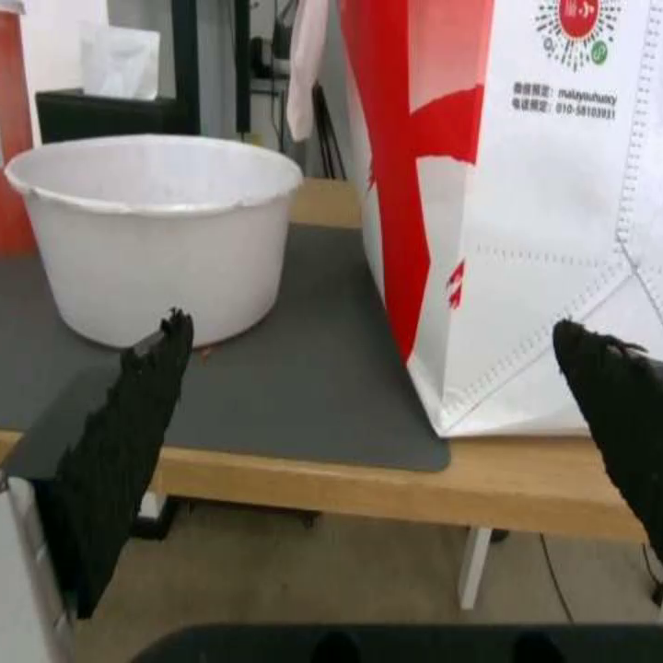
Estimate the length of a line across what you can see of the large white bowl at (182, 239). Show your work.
Actual size ≈ 18.2 cm
Opposite edges: (38, 243), (284, 237)
Size in pixels = √((284 - 38)² + (243 - 237)²) = 246 px
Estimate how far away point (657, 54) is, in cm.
24.6
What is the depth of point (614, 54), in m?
0.24
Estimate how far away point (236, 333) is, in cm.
36.9
